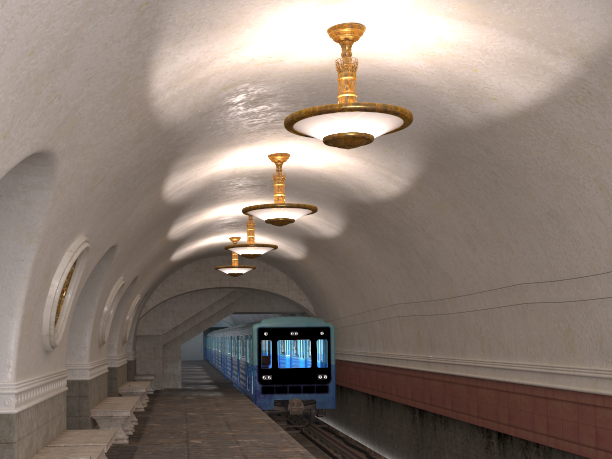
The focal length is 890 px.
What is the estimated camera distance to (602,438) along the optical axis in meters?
9.04

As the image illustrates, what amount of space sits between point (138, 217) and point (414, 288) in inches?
211

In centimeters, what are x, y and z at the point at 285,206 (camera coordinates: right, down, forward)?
(-27, -29, 1138)

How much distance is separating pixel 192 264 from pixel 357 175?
46.5 ft

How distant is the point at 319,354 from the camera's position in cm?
2305

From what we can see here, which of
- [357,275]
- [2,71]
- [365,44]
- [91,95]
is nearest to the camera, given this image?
[2,71]

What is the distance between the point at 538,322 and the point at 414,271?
13.9 ft

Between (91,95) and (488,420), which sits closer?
(91,95)

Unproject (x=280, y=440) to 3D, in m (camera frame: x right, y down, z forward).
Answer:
(-0.38, 3.23, 13.42)

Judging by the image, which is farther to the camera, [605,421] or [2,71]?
[605,421]

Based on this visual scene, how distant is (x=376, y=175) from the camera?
1207 cm

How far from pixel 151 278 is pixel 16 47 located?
686 inches

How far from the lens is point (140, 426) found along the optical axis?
15.6 meters

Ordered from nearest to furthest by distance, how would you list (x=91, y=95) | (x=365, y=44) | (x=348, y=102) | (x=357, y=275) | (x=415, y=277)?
(x=91, y=95) → (x=348, y=102) → (x=365, y=44) → (x=415, y=277) → (x=357, y=275)

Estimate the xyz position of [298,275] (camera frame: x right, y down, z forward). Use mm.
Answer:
(-212, 1278, 24607)

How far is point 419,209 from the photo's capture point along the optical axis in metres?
12.3

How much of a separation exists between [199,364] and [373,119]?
47.7 metres

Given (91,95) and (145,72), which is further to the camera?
(145,72)

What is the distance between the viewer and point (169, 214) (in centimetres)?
1386

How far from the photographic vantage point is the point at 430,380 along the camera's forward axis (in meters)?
15.1

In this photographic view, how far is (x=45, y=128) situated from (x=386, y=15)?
2841 mm

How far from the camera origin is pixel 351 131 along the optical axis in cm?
689

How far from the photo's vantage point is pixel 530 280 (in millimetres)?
10423
